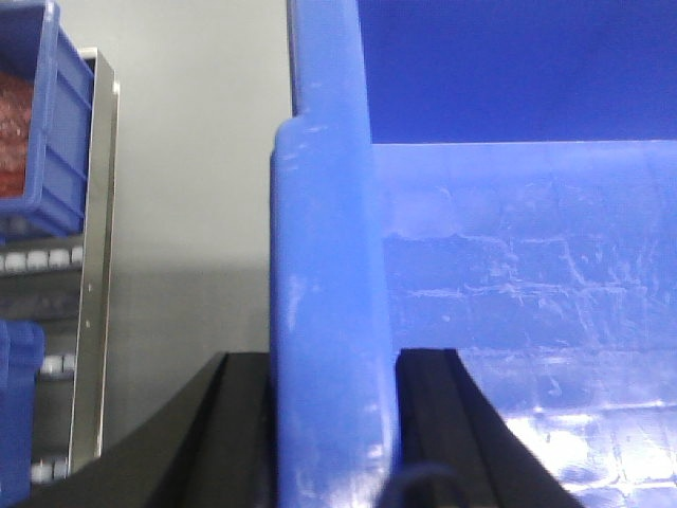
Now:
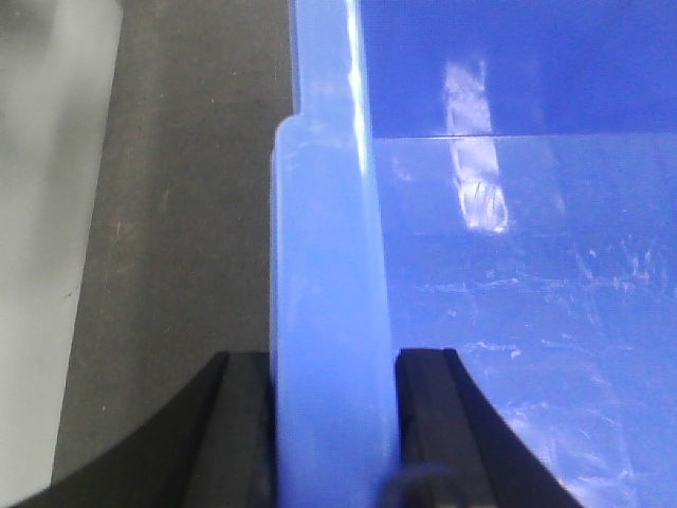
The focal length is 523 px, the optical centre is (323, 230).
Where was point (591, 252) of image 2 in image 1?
[584, 257]
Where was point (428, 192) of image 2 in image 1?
[422, 194]
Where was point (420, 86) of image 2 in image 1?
[414, 89]
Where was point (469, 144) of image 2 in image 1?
[465, 151]
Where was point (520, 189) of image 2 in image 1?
[513, 192]
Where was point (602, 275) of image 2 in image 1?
[594, 280]
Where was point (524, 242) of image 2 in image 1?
[516, 245]
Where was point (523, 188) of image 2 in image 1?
[515, 191]
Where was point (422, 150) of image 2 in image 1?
[416, 152]
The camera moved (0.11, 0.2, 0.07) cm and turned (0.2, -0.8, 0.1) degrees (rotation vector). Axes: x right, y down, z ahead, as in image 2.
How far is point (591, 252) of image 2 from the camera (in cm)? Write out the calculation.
In image 1: (584, 257)
Lens distortion: small
With the camera's turn undone = (584, 257) rotated by (-0.2, 0.8, -0.1) degrees = (593, 259)
Parallax in y = 259 - 252 = 7 px, too small to triangulate
Depth ≈ 28.7 cm
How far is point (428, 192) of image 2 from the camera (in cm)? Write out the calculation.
In image 1: (422, 194)
Lens distortion: small
With the camera's turn undone = (422, 194) rotated by (-0.2, 0.8, -0.1) degrees = (429, 196)
Parallax in y = 196 - 192 = 4 px, too small to triangulate
Depth ≈ 30.4 cm
